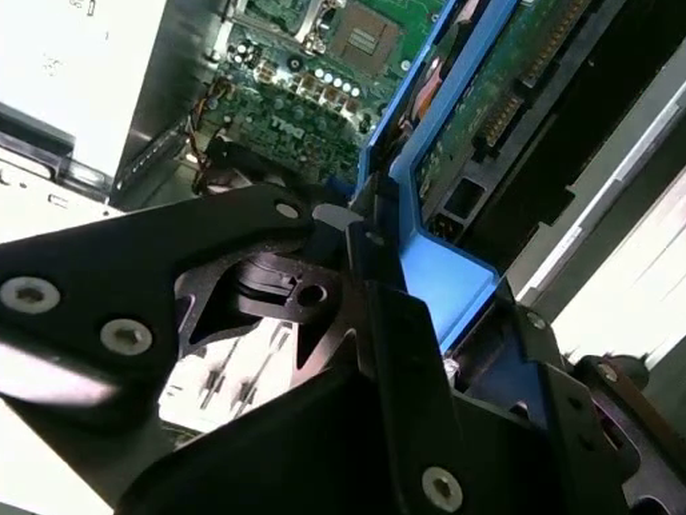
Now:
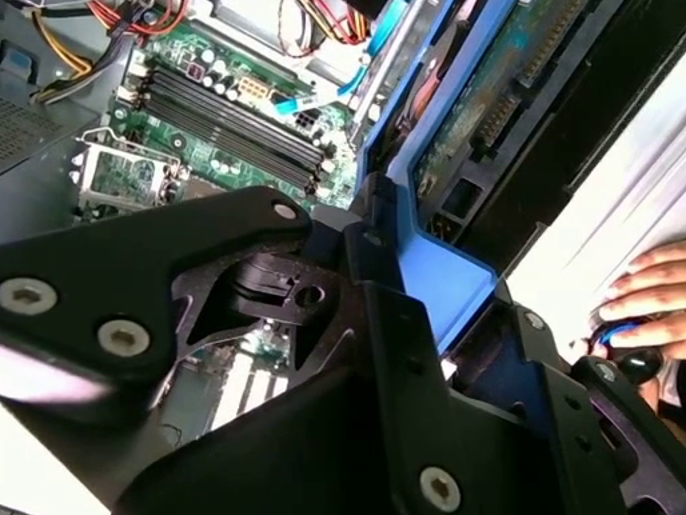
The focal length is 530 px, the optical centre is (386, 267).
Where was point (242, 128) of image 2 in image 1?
out of view
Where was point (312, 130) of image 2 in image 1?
out of view
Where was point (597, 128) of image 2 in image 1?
moved
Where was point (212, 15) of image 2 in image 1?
out of view
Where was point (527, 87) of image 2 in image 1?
moved
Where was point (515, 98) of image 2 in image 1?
moved
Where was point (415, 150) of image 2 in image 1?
moved
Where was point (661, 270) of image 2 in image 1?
out of view
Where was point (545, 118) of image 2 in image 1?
moved
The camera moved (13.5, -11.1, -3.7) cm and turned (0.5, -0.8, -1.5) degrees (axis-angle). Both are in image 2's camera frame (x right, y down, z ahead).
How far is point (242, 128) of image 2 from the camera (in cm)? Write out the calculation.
In image 1: out of view, so can't triangulate
Estimated depth ~ 38.2 cm
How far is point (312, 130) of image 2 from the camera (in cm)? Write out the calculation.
In image 1: out of view, so can't triangulate
Estimated depth ~ 38.5 cm
